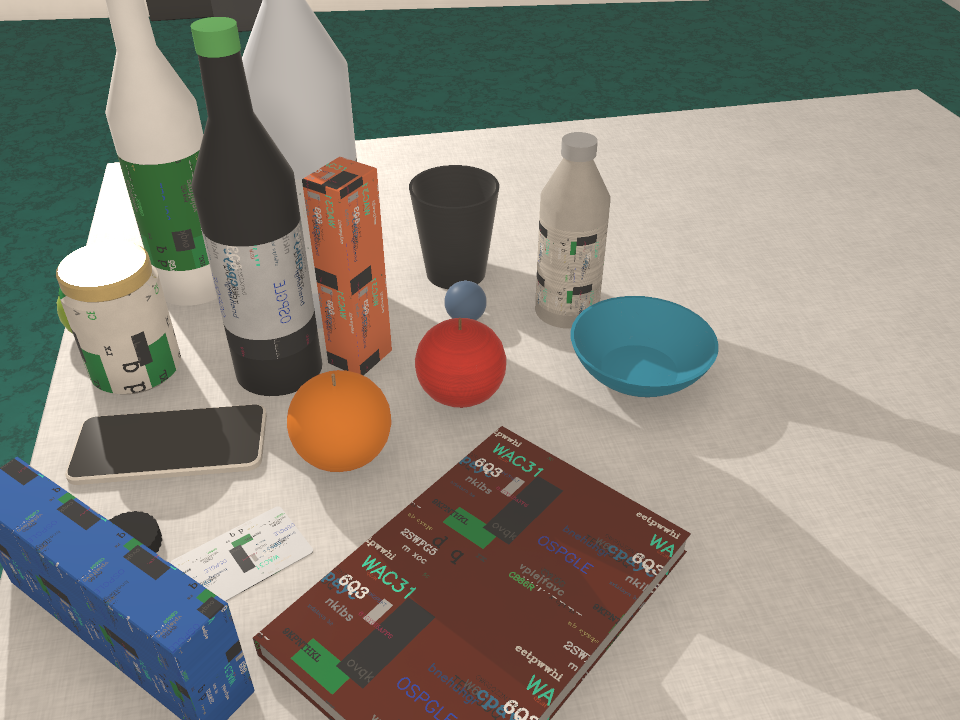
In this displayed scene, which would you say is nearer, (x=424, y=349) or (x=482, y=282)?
(x=424, y=349)

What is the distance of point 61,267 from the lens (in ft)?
2.302

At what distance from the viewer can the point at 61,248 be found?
2.225m

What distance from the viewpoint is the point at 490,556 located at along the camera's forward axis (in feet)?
1.950

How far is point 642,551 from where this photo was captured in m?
0.598

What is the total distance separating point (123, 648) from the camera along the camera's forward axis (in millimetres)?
515

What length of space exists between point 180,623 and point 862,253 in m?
0.766

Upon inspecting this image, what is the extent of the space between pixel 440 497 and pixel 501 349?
143 millimetres

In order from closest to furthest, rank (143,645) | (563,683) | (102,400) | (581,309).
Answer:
(143,645), (563,683), (102,400), (581,309)

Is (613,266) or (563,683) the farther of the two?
(613,266)

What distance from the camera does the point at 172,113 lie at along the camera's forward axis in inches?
29.21

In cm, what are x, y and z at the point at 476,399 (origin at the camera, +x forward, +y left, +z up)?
(71.1, 0.3, -3.2)

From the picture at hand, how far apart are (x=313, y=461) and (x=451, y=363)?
131 mm

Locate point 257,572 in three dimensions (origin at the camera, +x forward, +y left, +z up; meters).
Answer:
(0.608, 0.154, -0.147)

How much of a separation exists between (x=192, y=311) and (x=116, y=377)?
131mm

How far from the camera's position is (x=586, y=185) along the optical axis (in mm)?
742

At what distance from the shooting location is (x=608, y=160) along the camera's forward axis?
3.572 ft
